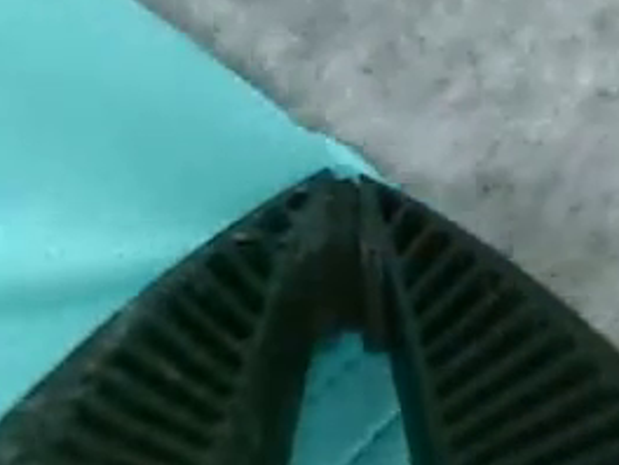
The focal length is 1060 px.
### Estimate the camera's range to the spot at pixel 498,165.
The spot at pixel 498,165 sits about 122 mm away.

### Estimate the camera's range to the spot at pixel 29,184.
The spot at pixel 29,184 sits about 118 mm away.

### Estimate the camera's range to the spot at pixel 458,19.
The spot at pixel 458,19 sits about 115 mm away.

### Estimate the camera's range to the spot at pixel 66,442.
The spot at pixel 66,442 sits about 94 mm away.

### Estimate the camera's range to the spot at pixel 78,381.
The spot at pixel 78,381 sits about 99 mm away.

